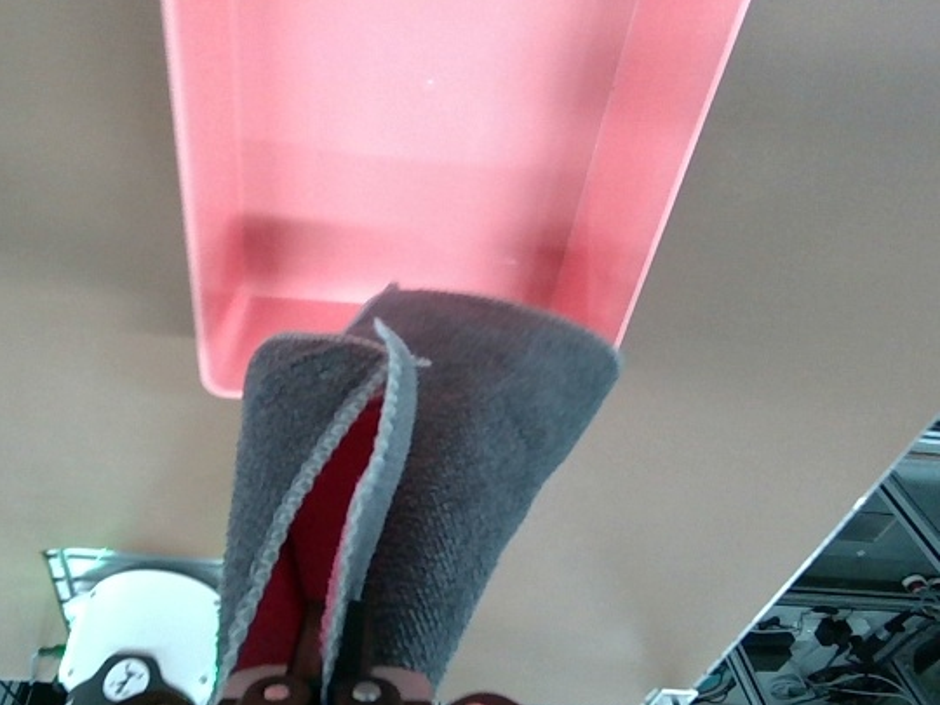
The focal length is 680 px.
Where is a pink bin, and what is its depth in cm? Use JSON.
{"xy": [462, 133], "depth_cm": 40.4}
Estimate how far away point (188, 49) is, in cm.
29.6
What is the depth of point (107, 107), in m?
0.391
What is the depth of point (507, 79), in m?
0.385
